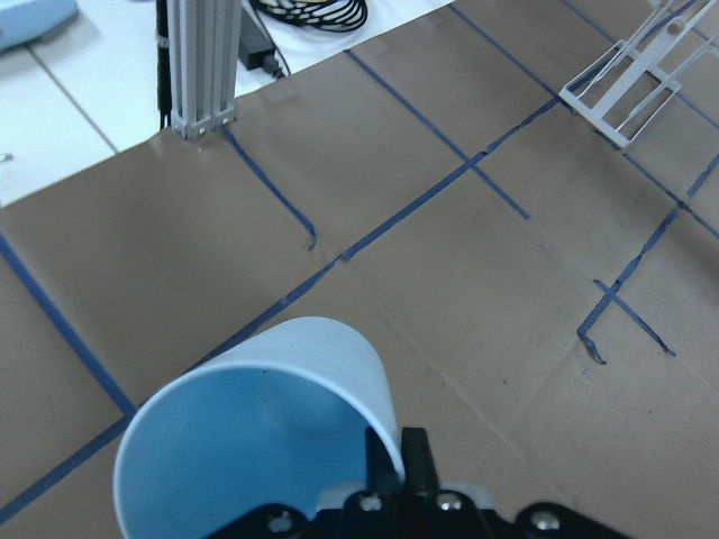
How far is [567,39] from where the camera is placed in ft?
2.932

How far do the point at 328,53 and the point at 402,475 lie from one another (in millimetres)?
809

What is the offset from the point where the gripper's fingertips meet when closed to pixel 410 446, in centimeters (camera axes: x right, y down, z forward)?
(0.1, -0.9, -1.7)

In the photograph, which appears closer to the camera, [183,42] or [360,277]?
[183,42]

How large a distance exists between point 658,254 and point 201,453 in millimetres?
692

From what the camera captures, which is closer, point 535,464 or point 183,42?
point 183,42

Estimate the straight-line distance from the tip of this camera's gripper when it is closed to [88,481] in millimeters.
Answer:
345

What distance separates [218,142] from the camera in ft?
1.932

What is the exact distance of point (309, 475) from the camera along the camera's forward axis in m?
0.200

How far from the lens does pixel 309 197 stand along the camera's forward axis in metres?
0.588

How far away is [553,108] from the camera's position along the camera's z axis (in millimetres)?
791

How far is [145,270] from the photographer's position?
49.5 cm

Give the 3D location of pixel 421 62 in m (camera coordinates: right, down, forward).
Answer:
(0.086, -0.305, 0.757)

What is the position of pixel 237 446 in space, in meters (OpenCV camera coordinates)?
(-0.047, 0.066, 0.196)

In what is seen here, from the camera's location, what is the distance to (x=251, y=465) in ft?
0.643

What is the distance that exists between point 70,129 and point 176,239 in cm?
25.1

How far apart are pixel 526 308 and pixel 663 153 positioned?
0.421 meters

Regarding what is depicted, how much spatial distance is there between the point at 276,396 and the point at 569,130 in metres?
0.705

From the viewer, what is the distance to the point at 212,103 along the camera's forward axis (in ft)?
1.827

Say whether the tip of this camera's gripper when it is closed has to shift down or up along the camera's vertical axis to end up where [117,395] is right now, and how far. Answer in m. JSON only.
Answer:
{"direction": "down", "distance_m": 0.047}

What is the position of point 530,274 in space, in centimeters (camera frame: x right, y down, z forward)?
(20.1, 0.3, 62.1)

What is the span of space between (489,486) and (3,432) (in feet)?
1.347

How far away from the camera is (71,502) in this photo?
0.392 m

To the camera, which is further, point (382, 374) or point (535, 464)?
point (535, 464)

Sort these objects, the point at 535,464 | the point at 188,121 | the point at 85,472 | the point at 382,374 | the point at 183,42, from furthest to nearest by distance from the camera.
the point at 188,121 > the point at 535,464 > the point at 183,42 > the point at 85,472 > the point at 382,374

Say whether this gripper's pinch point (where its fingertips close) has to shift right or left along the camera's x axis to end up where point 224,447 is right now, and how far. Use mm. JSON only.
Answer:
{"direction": "left", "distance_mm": 63}

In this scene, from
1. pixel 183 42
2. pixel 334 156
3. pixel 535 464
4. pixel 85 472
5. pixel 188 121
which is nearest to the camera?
pixel 85 472
